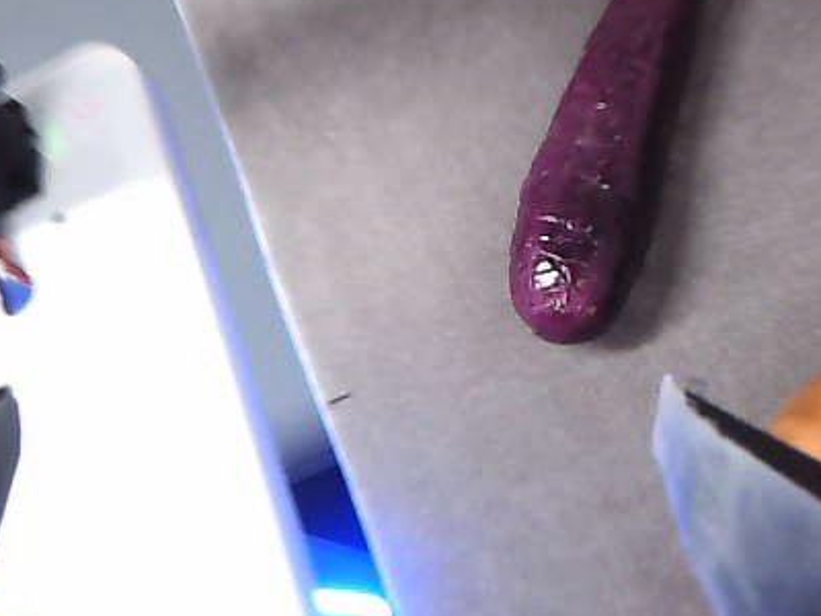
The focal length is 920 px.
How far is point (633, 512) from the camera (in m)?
0.297
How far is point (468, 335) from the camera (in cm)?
33.5
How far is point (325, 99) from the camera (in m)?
0.387
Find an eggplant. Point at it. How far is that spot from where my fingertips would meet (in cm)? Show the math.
Where the fingertips would meet: at (350, 409), depth ≈ 13.4 cm
Eggplant: at (606, 142), depth ≈ 30.3 cm
Ahead = object depth − fingertip depth = 30.3 − 13.4 = 16.9 cm
Right of the fingertips ≈ 8.4 cm
Down from the fingertips ≈ -5.5 cm
Distance = √(ahead² + right² + down²) = √(16.9² + 8.4² + (-5.5)²) = 19.7 cm
